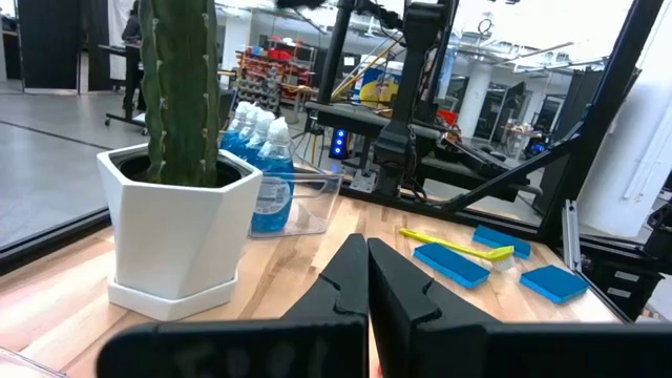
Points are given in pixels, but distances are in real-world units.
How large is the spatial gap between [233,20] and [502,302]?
449.3cm

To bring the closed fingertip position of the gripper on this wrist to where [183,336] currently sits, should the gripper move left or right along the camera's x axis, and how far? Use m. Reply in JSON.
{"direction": "left", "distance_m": 0.026}

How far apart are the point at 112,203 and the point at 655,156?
4293 millimetres

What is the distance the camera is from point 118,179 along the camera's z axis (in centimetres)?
28.4

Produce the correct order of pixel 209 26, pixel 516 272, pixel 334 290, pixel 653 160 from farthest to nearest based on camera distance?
pixel 653 160
pixel 516 272
pixel 209 26
pixel 334 290

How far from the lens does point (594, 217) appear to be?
3589 mm

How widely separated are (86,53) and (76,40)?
0.164m

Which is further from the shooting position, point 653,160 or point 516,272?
point 653,160

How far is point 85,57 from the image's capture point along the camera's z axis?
165.17 inches

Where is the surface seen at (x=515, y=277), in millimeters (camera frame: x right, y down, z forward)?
(303, 146, 582)

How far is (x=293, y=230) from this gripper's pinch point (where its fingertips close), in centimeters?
42.1

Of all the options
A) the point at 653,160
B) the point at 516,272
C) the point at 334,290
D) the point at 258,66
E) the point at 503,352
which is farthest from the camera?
the point at 258,66

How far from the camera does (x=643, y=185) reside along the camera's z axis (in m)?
3.250

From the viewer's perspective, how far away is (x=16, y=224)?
6.533 feet

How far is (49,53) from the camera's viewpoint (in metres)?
3.914

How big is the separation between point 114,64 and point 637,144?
20.184ft

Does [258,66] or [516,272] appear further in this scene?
[258,66]

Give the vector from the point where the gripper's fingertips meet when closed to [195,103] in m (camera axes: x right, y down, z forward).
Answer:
(-0.137, -0.098, 0.190)

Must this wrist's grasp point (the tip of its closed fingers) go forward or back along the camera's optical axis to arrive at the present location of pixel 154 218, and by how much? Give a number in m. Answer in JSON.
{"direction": "forward", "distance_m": 0.185}

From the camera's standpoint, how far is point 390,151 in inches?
28.56

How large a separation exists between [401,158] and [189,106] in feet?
1.634

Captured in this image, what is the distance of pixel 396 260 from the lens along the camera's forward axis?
8.6 centimetres

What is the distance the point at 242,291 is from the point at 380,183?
463 mm

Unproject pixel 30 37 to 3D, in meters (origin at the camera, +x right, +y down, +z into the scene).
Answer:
(-3.418, -1.725, 3.738)

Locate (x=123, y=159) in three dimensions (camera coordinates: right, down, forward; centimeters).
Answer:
(-22.3, -3.5, 34.8)

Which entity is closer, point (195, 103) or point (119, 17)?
point (195, 103)

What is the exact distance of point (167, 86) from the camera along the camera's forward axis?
28.6 centimetres
